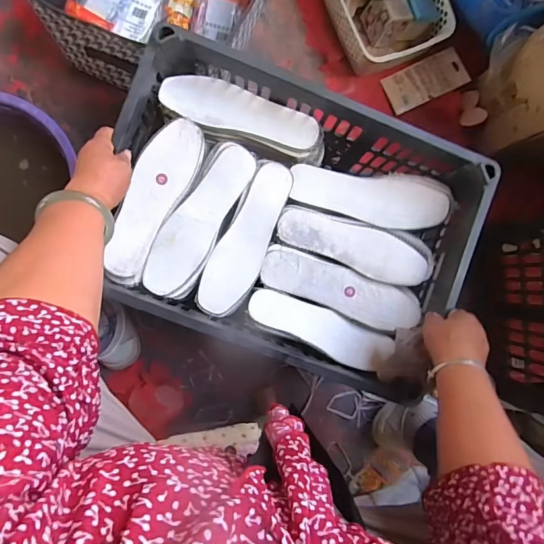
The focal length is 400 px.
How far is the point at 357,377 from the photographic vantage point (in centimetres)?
52.2

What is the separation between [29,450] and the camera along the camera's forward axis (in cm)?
20.0

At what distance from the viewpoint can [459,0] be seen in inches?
29.92

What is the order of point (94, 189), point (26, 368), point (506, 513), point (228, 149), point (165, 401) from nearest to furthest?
point (26, 368) → point (506, 513) → point (94, 189) → point (228, 149) → point (165, 401)

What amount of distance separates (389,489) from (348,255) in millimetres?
484

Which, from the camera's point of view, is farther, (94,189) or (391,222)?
(391,222)

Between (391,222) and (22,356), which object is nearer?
(22,356)

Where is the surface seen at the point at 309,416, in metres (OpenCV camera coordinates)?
(0.072, 0.279, 0.779)

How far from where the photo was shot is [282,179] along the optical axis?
0.571m

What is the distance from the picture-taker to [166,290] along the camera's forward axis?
1.774ft

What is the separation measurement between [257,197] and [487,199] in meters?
0.310

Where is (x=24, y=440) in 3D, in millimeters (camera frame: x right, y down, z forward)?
(-126, 86, 206)

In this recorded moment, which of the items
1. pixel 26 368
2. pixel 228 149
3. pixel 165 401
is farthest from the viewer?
pixel 165 401

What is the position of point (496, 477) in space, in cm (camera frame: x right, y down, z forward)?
(18.3, 16.8, 33.0)

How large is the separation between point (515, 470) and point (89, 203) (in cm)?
46.9

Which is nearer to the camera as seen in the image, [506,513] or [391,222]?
[506,513]

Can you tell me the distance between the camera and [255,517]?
207mm

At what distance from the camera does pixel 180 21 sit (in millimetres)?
715

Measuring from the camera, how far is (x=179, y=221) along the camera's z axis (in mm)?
553

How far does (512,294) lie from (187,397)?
0.629 meters

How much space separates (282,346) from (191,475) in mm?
323

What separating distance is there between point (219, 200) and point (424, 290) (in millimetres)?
327

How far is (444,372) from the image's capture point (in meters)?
0.425
